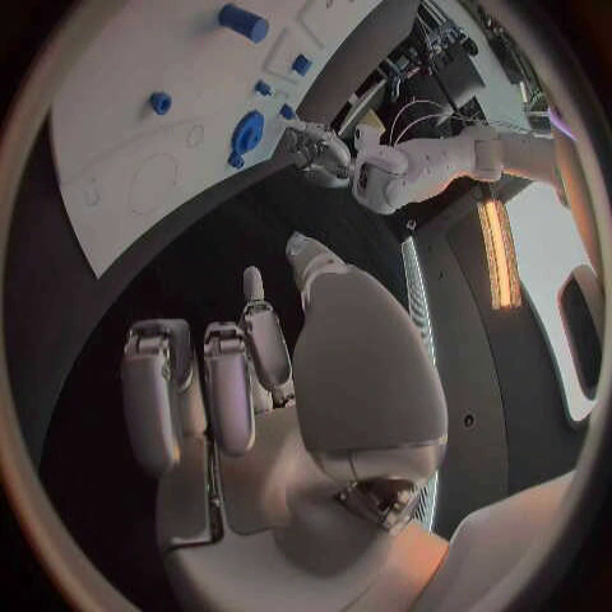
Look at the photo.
Distance from camera: which is greater, the point at (196,139) or the point at (153,244)?

the point at (153,244)

Which one is farther, camera-wise: the point at (190,179) or the point at (287,114)?

the point at (287,114)

Is the point at (199,184) nearer the camera than the point at (223,134), or is it the reverse?

the point at (223,134)

From the camera, how far is the point at (158,214), in inches? Round it. Don't use digits.

six inches

How far apart are the point at (287,114) and the point at (158,214) in real space, point to point, in inches? Round it. Don't use digits.

ten inches

Can you estimate how far the point at (196,139) is from the point at (153,244), in inches? Round it. Don't use digits.

five inches

